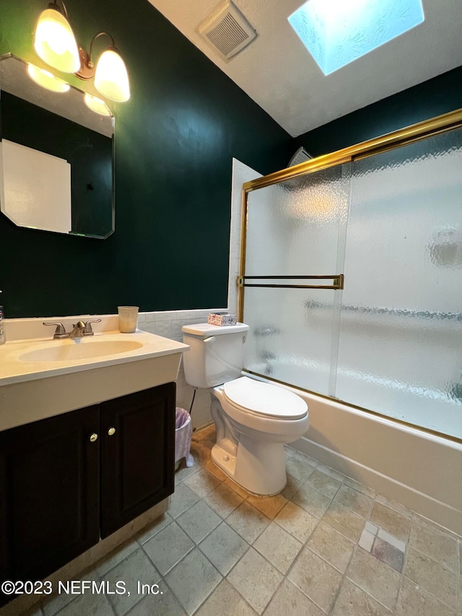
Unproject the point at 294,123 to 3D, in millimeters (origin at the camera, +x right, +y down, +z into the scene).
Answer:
(541, -1575, 2047)

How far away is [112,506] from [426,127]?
6.90 feet

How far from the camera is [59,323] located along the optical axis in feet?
3.31

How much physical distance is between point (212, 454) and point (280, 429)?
58 cm

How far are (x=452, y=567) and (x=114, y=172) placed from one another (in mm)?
2146

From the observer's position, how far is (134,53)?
119 centimetres

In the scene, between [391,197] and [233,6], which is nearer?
[233,6]

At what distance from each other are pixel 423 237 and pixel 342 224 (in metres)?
0.44

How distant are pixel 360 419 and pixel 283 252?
4.04ft

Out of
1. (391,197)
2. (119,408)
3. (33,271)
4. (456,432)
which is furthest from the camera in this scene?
(391,197)

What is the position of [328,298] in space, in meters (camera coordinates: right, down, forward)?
(0.65, -0.06, 1.61)

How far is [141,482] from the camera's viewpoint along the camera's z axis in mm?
897

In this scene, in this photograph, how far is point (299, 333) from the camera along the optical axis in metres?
1.76

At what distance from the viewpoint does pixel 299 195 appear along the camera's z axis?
1.75 meters

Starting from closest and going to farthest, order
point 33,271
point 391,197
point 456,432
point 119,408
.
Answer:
point 119,408 → point 33,271 → point 456,432 → point 391,197

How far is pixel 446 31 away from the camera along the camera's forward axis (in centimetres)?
128

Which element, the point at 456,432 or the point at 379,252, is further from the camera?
the point at 379,252

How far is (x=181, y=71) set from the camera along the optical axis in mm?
1383

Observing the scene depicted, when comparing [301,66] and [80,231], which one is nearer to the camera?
[80,231]

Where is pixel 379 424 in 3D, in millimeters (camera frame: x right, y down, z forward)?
(782, 613, 1261)

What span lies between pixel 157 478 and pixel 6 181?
1.27m

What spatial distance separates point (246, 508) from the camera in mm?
1105

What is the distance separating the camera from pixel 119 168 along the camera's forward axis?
1.18m
